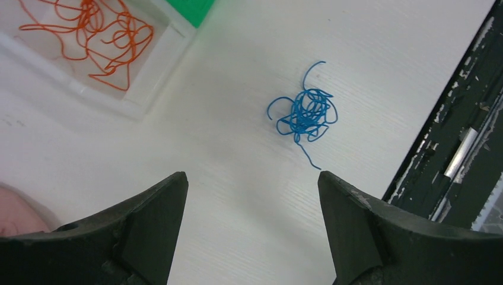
How much reach is still needed along the approach axis to get level with the pink cloth at (21,222), in mm?
Answer: Around 39 millimetres forward.
What left-right shift would put the TCP in line with the pink cloth at (21,222), in mm?
Answer: It comes to 272 millimetres left.
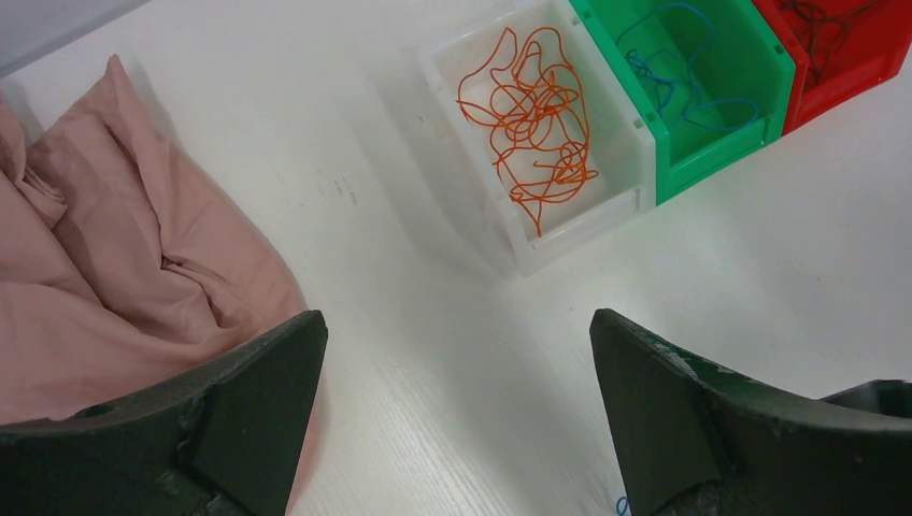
How much reach is still needed along the approach axis to get level with the pink cloth at (146,282), in mm?
Answer: Around 131 millimetres forward.
What left-right shift would put the TCP in line with the green box at (742,65), in mm?
Answer: It comes to 222 millimetres right.
